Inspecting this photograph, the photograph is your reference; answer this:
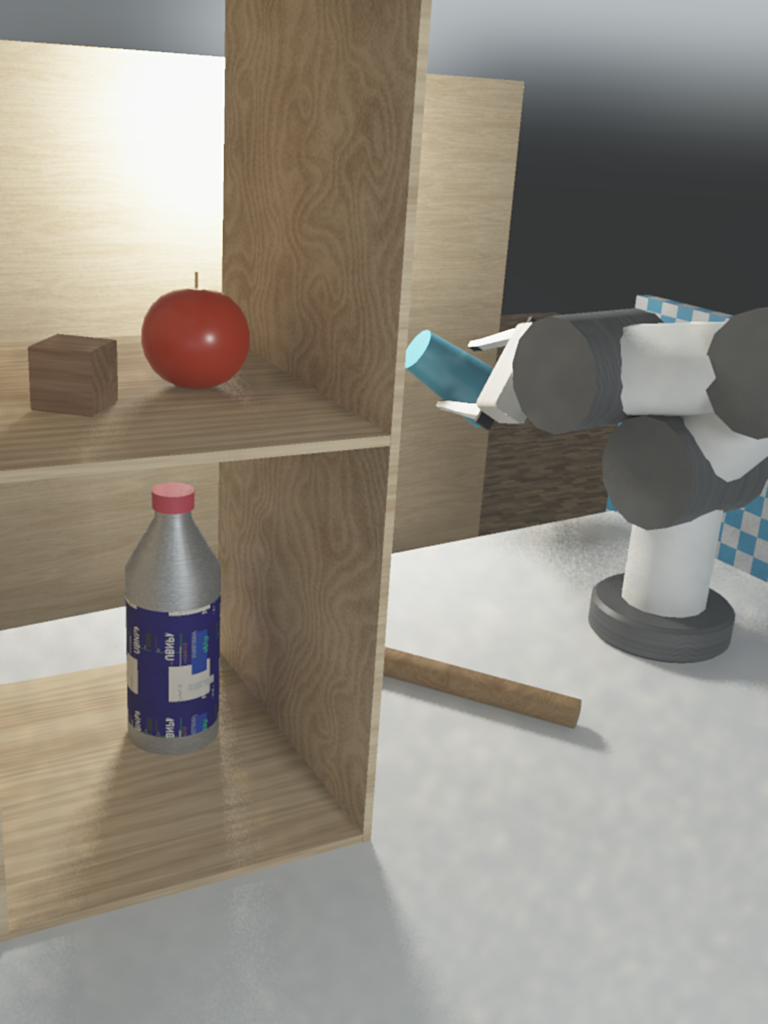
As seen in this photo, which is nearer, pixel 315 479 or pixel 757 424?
pixel 315 479

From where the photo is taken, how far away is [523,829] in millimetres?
787

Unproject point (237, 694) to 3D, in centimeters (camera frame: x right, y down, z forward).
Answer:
(-12.0, 15.0, 92.1)

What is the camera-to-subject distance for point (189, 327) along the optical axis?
2.264ft

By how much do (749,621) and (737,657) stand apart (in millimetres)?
89

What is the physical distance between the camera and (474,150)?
4.785ft

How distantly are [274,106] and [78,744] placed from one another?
48.0 cm

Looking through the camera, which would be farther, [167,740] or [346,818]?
[167,740]

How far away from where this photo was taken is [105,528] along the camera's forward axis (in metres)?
1.347

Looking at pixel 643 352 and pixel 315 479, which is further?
pixel 643 352

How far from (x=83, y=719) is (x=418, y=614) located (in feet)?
1.167

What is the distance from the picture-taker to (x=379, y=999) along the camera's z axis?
63.1cm

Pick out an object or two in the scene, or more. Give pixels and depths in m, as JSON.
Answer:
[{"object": "cup", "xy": [447, 369], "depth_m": 1.242}]

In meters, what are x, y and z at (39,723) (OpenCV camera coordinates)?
(-0.264, 0.162, 0.862)

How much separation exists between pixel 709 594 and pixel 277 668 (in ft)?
1.531

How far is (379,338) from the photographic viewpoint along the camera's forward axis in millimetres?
659

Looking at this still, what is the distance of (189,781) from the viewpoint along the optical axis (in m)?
0.804

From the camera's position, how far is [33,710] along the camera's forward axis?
2.882 feet
